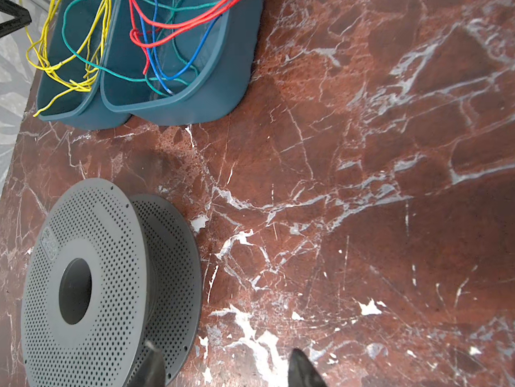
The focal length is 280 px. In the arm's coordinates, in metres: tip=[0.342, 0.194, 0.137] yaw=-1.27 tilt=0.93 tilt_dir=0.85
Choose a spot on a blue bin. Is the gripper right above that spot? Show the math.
Blue bin: pixel (200, 102)
Going straight down, the gripper lands at: (324, 322)
Offset right in the image ≈ -0.072 m
Offset up in the image ≈ 0.165 m
Image right, in the arm's axes = (cos(yaw), sin(yaw)) = (cos(-1.27), sin(-1.27)) = (0.296, -0.955)
Image up, in the arm's axes = (-sin(yaw), cos(yaw)) = (0.955, 0.296)
Move = offset right × image right + offset up × image up = -0.072 × (0.296, -0.955) + 0.165 × (0.955, 0.296) = (0.136, 0.118) m
Target = tip + move = (0.342, 0.194) + (0.136, 0.118) = (0.478, 0.312) m
Distance to move = √(0.136² + 0.118²) = 0.180 m
Lined up (within 0.02 m)? 0.180 ≥ 0.02, so no
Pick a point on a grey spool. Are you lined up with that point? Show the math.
Grey spool: pixel (93, 292)
Going straight down, the gripper lands at: (324, 322)
Offset right in the image ≈ -0.175 m
Offset up in the image ≈ 0.019 m
Image right, in the arm's axes = (cos(yaw), sin(yaw)) = (cos(-1.27), sin(-1.27)) = (0.296, -0.955)
Image up, in the arm's axes = (-sin(yaw), cos(yaw)) = (0.955, 0.296)
Move = offset right × image right + offset up × image up = -0.175 × (0.296, -0.955) + 0.019 × (0.955, 0.296) = (-0.034, 0.173) m
Target = tip + move = (0.342, 0.194) + (-0.034, 0.173) = (0.308, 0.367) m
Distance to move = √((-0.034)² + 0.173²) = 0.176 m
Lined up (within 0.02 m)? 0.176 ≥ 0.02, so no
